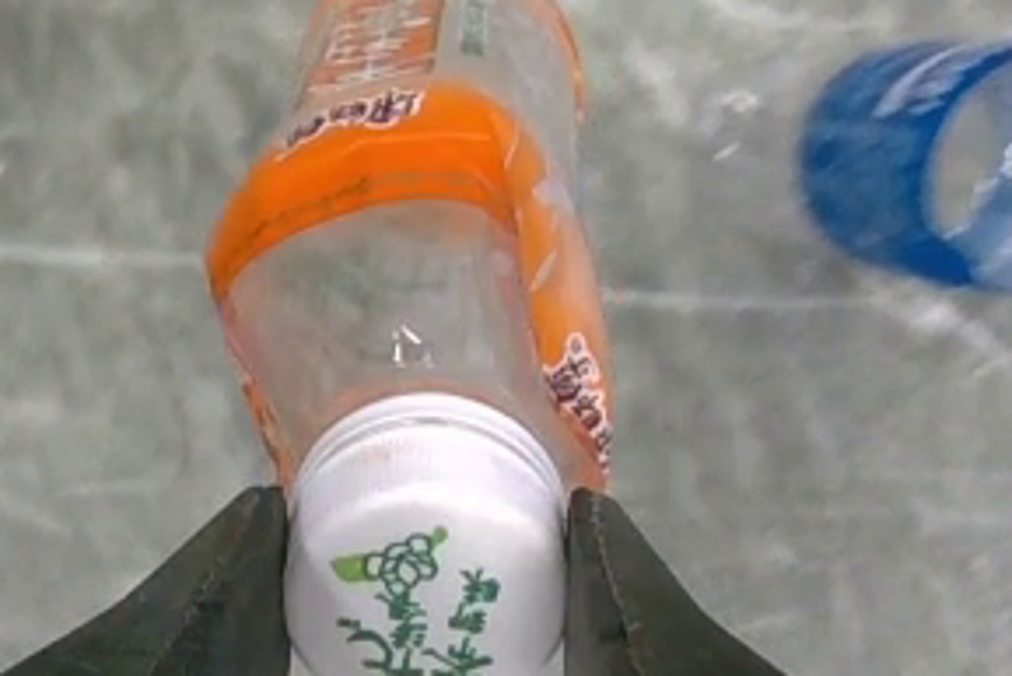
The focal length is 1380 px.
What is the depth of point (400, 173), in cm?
18.0
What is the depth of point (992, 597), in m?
0.539
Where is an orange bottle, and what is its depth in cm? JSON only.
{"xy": [397, 257], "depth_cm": 17.0}
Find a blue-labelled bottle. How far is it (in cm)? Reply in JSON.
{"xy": [996, 166], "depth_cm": 31.1}
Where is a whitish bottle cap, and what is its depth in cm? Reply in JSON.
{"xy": [428, 499], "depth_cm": 13.7}
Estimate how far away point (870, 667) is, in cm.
53.2
